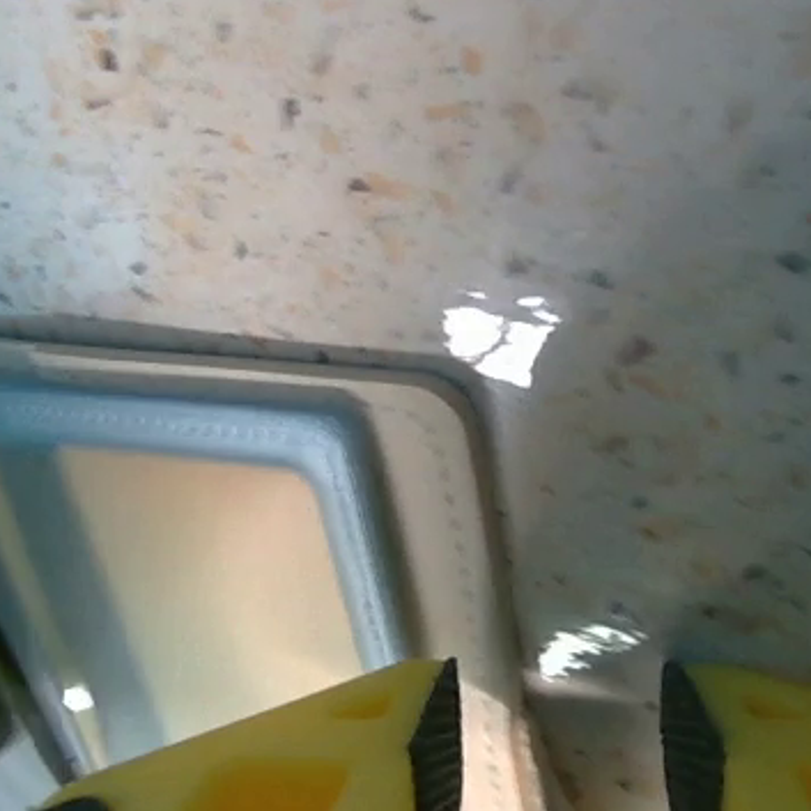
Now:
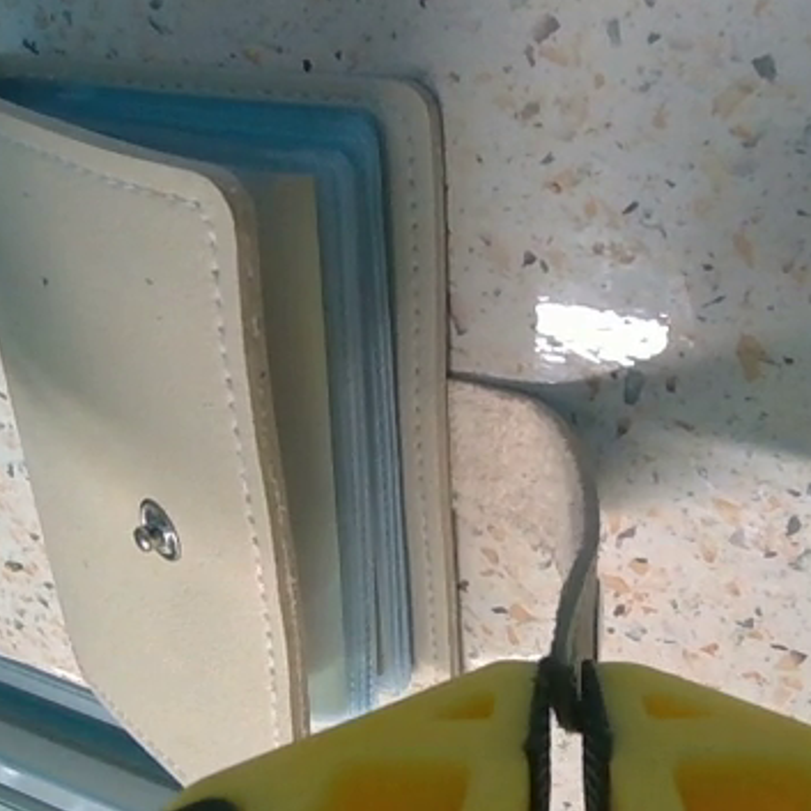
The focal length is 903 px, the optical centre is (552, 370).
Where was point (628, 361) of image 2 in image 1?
hidden
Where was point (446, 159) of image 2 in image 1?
[506, 484]
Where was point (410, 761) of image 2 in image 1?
on the gripper
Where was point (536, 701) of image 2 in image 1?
on the gripper
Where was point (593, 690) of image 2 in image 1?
on the gripper
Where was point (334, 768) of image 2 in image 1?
on the gripper
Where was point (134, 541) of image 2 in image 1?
out of view
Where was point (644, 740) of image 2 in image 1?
on the gripper
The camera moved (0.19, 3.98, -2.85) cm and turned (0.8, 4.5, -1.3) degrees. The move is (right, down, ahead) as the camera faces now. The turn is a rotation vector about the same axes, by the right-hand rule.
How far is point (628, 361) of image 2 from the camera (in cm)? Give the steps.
Match in image 1: hidden, so can't triangulate
Depth ≈ 11.9 cm
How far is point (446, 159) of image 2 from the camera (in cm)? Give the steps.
Match in image 1: (506, 484)
Lens distortion: small
Corrected for the turn = (506, 484) rotated by (-0.8, -4.5, 1.3) degrees = (432, 496)
Parallax in y = 496 - 159 = 337 px
Pixels from centre = 496 - 370 = 126 px
Depth = (focal length × move down - pixels from centre × move ahead) / parallax = (903 × 3.98 - 126 × (-2.85)) / 337 = (3593.94 - (-359.1)) / 337 = 3953.04 / 337 = 11.7 cm
